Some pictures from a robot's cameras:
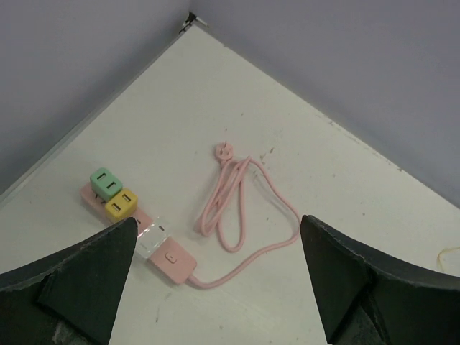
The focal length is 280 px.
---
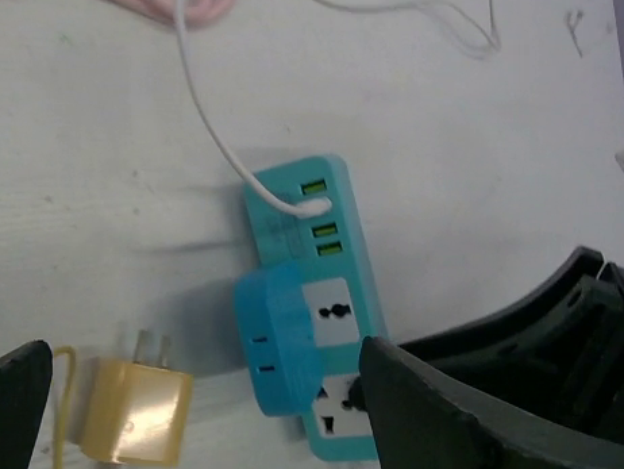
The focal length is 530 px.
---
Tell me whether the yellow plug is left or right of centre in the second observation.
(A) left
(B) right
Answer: (A)
